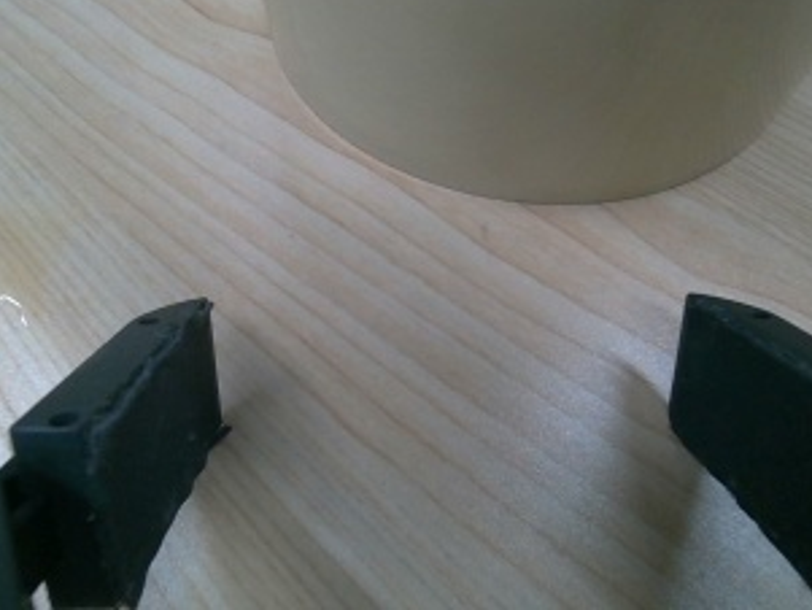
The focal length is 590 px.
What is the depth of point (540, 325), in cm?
11.0
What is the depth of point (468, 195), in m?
0.124
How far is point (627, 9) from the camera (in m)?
0.084
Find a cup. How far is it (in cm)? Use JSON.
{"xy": [540, 82], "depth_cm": 9.7}
